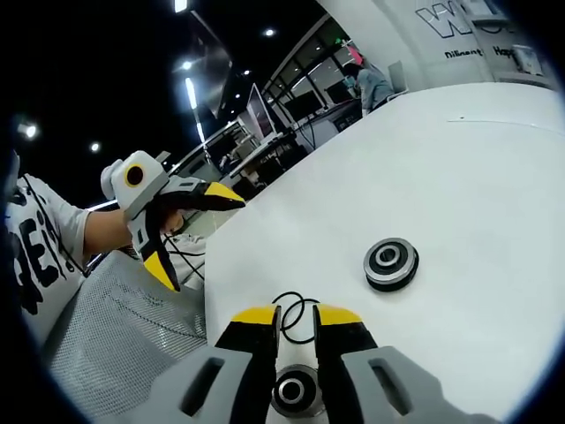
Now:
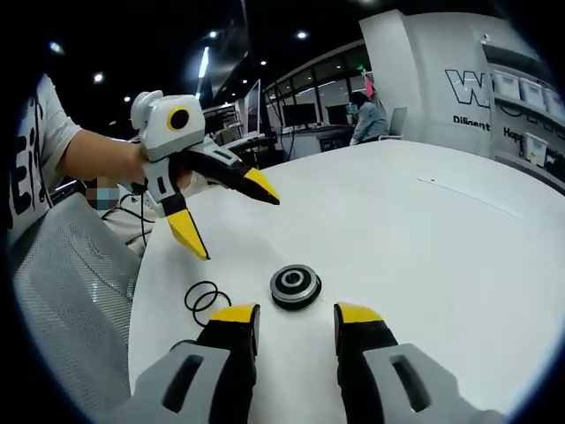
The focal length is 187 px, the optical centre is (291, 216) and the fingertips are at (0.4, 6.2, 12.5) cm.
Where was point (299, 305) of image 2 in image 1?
[398, 285]
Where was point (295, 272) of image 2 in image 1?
[389, 248]
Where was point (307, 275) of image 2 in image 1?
[403, 248]
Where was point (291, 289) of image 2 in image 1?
[388, 268]
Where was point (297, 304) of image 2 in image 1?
[397, 284]
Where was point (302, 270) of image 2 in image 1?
[396, 244]
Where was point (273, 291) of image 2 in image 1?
[367, 273]
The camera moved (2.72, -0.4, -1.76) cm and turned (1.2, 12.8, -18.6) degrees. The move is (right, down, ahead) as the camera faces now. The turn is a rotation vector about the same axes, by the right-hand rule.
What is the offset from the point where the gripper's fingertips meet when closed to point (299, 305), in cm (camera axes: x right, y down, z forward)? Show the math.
Match in image 1: (398, 285)
Lens distortion: too large to triangulate
Estimated depth ≈ 14.2 cm
Right of the camera ≈ 0.7 cm
Down from the camera ≈ 7.4 cm
Offset = (right, down, depth) - fingertips = (0.7, 7.4, 14.2) - (0.4, 6.2, 12.5) = (0.3, 1.2, 1.7) cm
If I closed now, would that point be between the fingertips? no
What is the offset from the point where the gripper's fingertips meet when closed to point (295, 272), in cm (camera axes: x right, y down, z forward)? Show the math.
Match in image 1: (389, 248)
Lens distortion: too large to triangulate
Estimated depth ≈ 16.0 cm
Right of the camera = (x - centre x) × depth / focal length = (295 - 291) × 16.0 / 187 = 0.3 cm
Down from the camera = (y - centre y) × depth / focal length = (272 - 216) × 16.0 / 187 = 4.8 cm
Offset = (right, down, depth) - fingertips = (0.3, 4.8, 16.0) - (0.4, 6.2, 12.5) = (-0.1, -1.4, 3.5) cm
If I closed now, would that point be between the fingertips? no
